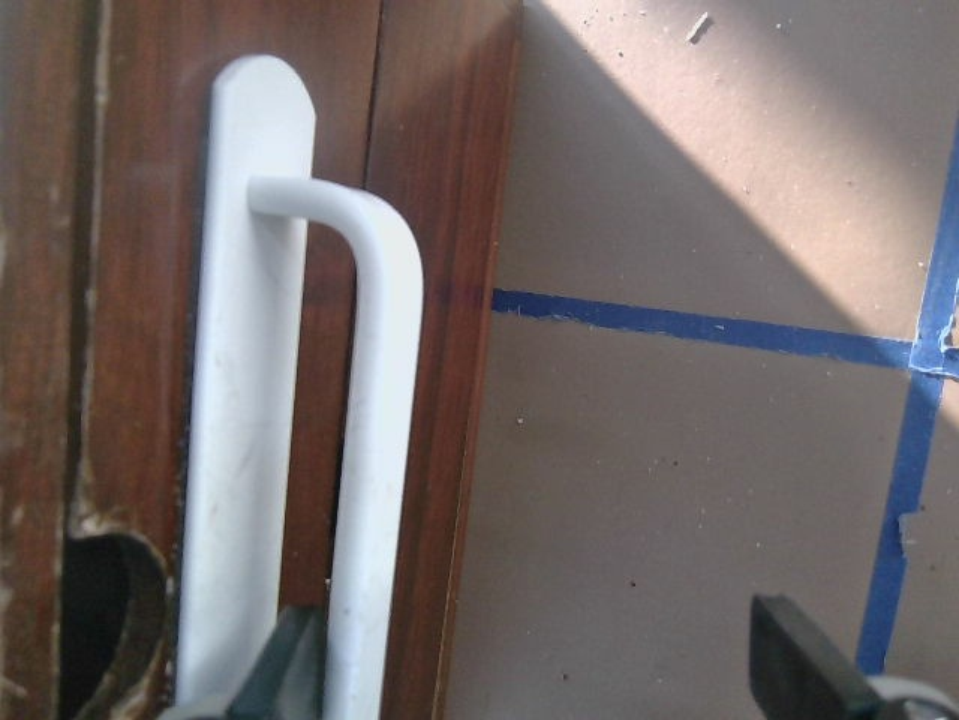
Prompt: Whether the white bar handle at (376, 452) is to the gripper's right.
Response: No

